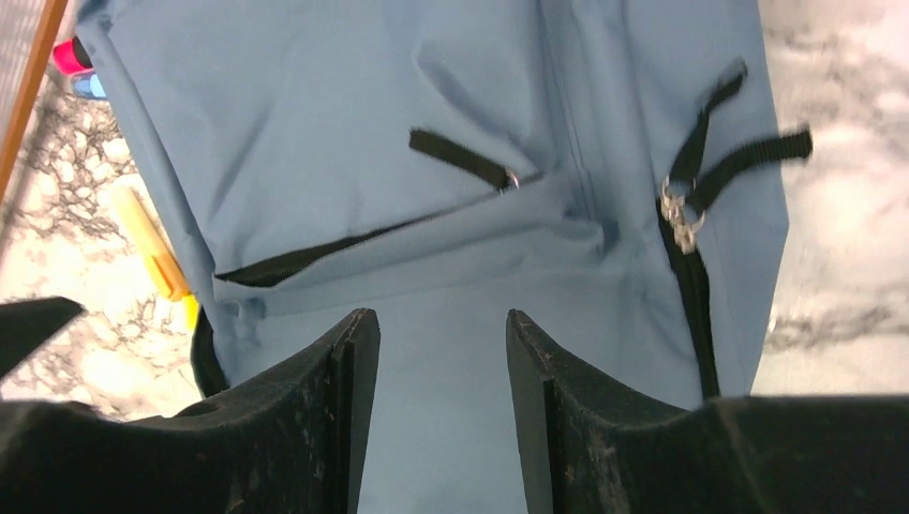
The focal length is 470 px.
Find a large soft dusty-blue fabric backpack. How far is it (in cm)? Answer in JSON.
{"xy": [430, 161], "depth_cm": 20.8}
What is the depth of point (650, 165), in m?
0.181
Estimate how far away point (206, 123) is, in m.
0.245
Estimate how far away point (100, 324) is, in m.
0.491
